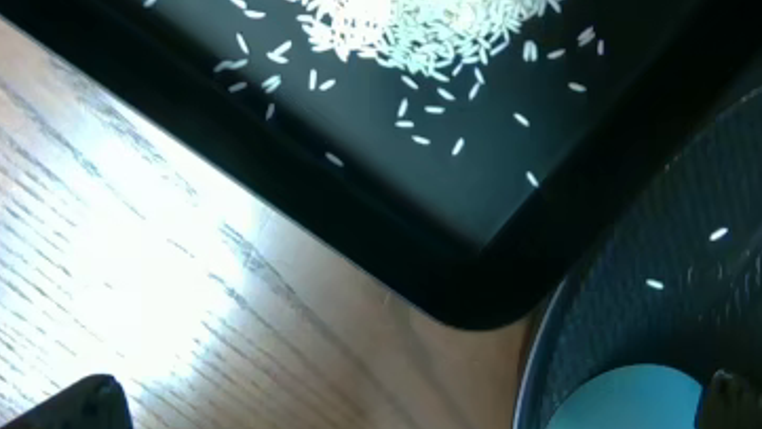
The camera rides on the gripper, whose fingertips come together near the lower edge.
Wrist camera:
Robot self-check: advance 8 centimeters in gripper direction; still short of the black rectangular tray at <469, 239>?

yep

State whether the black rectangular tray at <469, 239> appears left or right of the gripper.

right

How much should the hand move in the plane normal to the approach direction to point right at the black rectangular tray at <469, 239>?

right 2.0 centimeters; down 6.2 centimeters

